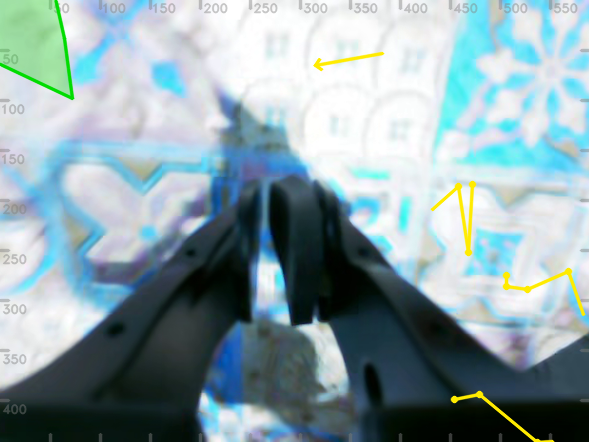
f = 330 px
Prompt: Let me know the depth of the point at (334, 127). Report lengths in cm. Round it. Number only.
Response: 15

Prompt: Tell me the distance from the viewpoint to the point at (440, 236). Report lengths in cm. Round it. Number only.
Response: 18

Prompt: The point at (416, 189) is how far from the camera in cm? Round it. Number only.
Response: 17

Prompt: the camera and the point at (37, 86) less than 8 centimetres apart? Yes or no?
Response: no

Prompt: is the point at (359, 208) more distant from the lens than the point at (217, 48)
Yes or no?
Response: yes

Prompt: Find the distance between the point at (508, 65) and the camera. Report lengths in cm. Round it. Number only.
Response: 14

